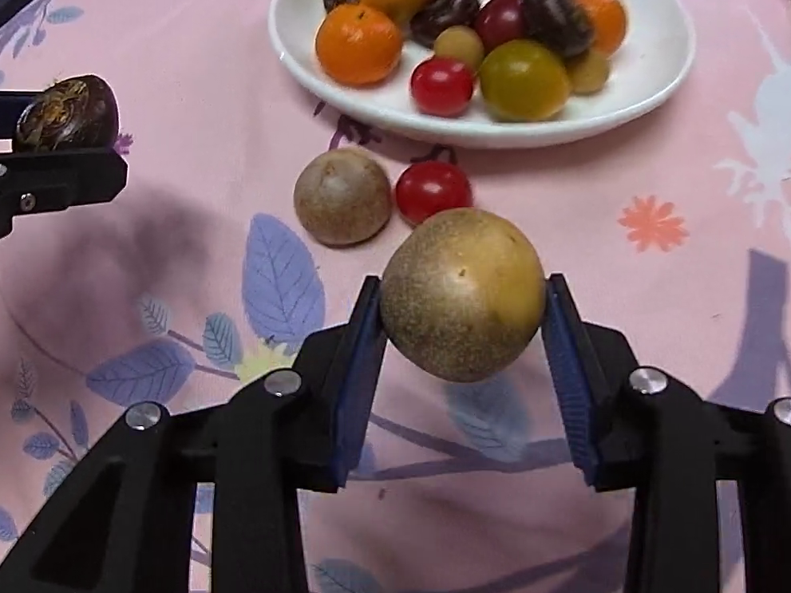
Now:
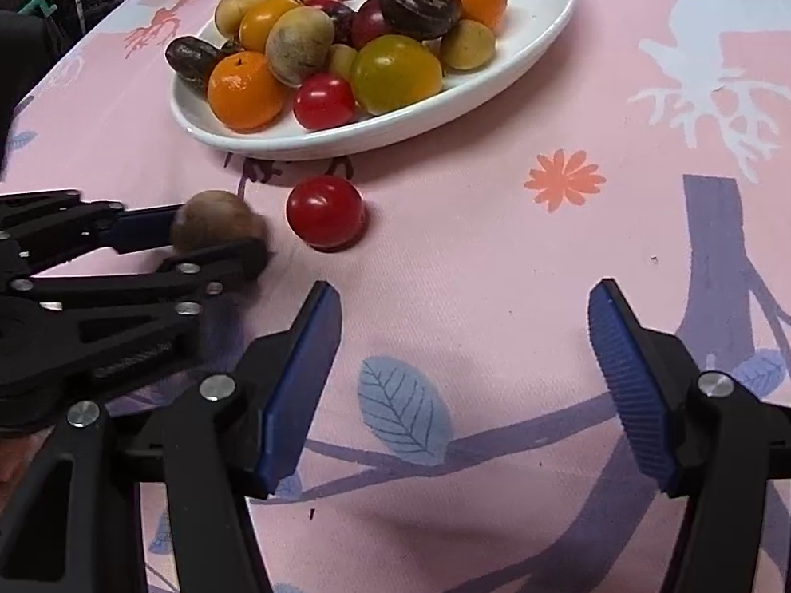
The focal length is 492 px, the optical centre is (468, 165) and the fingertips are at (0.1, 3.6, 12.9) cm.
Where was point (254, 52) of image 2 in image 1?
[376, 9]
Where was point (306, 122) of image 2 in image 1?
[420, 100]
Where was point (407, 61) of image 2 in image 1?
[542, 73]
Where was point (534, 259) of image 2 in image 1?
[620, 292]
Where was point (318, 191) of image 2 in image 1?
[434, 177]
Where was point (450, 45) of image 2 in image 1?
[577, 67]
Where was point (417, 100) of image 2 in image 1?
[541, 113]
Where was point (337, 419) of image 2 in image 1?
[423, 408]
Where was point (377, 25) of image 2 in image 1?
[510, 25]
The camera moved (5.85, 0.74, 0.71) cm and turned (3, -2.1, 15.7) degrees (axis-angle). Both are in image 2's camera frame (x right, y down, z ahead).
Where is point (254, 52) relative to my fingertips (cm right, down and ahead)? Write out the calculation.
Same point in image 1: (376, 9)
Lens distortion: too large to triangulate
Estimated depth ≈ 25.6 cm
Right of the camera ≈ -12.2 cm
Down from the camera ≈ -6.4 cm
Offset = (right, down, depth) − fingertips = (-12.2, -6.4, 25.6) − (0.1, 3.6, 12.9) = (-12.3, -10.0, 12.7) cm
Between the fingers? no
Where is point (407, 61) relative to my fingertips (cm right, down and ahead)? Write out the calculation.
Same point in image 1: (542, 73)
Lens distortion: small
Without the rotation = (542, 73) rotated by (-3, 2.1, -15.7) degrees = (535, 80)
Parallax in x = 535 − 407 = 128 px
Pixels from centre = 535 − 468 = 67 px
Depth = (focal length × move right − pixels from centre × move ahead) / parallax = (492 × 5.85 − 67 × 0.71) / 128 = (2878.2 − 47.57) / 128 = 2830.63 / 128 = 22.1 cm
Right of the camera = (x − centre x) × depth / focal length = (407 − 468) × 22.1 / 492 = -2.7 cm
Down from the camera = (y − centre y) × depth / focal length = (61 − 165) × 22.1 / 492 = -4.7 cm
Offset = (right, down, depth) − fingertips = (-2.7, -4.7, 22.1) − (0.1, 3.6, 12.9) = (-2.8, -8.3, 9.2) cm
Between the fingers? no
